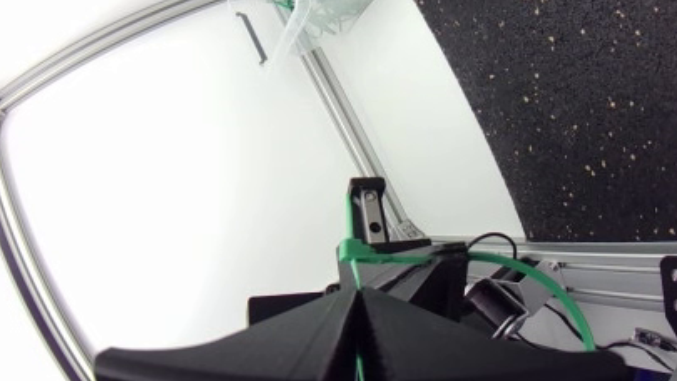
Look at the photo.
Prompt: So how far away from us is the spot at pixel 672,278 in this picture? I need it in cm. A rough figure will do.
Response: 26 cm

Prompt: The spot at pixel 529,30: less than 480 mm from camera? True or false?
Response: true

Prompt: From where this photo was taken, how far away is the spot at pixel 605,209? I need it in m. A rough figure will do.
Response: 0.35 m

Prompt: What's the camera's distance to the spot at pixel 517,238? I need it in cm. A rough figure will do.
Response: 53 cm

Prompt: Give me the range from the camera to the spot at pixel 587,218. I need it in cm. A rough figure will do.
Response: 38 cm

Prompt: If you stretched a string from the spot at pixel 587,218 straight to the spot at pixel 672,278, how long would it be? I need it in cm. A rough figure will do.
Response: 14 cm

